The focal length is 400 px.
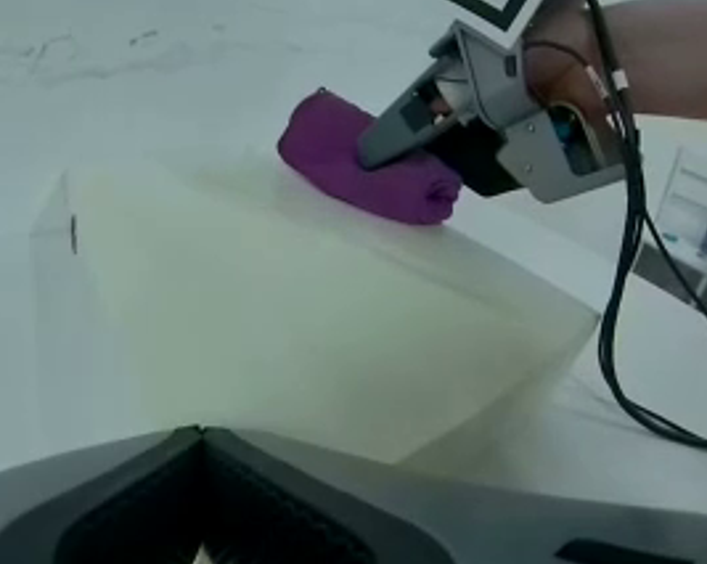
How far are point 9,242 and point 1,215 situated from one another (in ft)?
0.087

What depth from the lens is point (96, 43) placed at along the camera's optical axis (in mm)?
244

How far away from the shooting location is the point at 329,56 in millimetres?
401

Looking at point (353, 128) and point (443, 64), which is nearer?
point (443, 64)

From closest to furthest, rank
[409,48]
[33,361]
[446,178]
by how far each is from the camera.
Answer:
[33,361] → [446,178] → [409,48]

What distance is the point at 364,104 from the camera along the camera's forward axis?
1.525 feet

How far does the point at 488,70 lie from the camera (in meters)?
0.207

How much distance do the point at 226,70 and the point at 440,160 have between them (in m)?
0.213

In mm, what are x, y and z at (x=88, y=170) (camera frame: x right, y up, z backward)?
(-229, 100, -291)

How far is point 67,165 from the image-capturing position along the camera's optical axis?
276 mm

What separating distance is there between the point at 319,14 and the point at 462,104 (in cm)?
22.8

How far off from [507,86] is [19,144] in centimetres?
35.6

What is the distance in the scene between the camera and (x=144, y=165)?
32.0cm

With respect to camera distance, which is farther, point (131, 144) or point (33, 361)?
point (131, 144)

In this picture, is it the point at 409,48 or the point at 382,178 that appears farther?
the point at 409,48

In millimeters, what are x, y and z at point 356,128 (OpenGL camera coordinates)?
(7, 120, -311)

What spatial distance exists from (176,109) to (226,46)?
78 millimetres

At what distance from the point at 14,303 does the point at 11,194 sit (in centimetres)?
11.6

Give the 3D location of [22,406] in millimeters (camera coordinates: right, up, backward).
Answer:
(-176, -77, -167)

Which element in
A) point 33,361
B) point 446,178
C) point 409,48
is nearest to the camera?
point 33,361

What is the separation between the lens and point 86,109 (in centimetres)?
26.5

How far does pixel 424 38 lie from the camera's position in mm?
477

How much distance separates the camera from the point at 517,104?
8.34 inches
